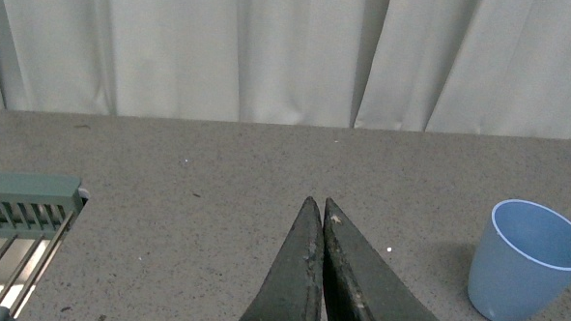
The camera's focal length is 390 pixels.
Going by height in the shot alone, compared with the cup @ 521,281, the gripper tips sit higher.
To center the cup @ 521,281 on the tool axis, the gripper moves 19.7 centimetres to the right and 20.6 centimetres down.
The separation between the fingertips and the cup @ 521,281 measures 31.7 centimetres.
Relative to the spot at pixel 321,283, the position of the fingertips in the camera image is higher.
